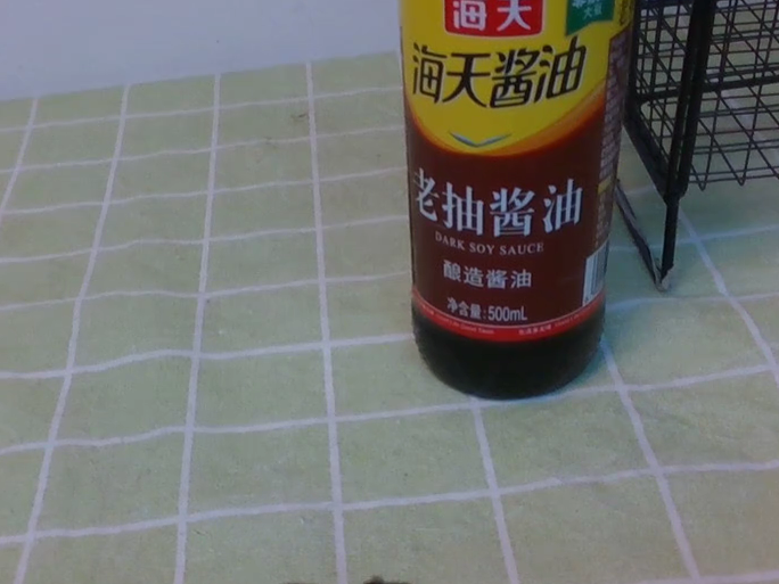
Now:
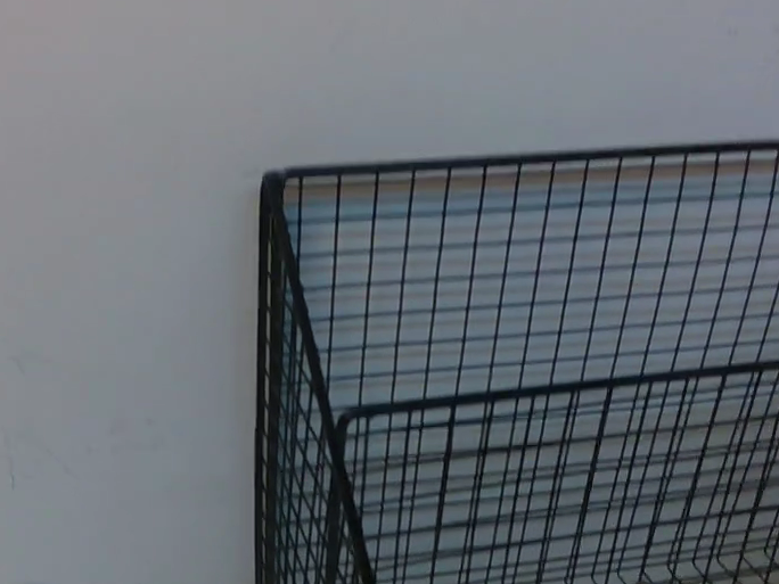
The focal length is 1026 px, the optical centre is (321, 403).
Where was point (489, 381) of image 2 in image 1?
out of view
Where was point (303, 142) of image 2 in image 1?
out of view
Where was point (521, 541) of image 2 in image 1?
out of view
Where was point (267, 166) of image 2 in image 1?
out of view
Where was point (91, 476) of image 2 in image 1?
out of view
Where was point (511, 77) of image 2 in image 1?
out of view
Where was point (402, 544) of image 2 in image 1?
out of view
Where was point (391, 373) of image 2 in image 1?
out of view
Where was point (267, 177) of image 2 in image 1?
out of view
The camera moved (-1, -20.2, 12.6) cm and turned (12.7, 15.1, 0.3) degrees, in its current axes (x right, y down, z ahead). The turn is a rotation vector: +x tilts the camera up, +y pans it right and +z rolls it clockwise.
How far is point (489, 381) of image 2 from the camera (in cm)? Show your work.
Same point in image 1: out of view, so can't triangulate
Depth ≈ 41.2 cm
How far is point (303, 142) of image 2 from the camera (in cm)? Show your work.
Same point in image 1: out of view, so can't triangulate
Depth ≈ 33.8 cm
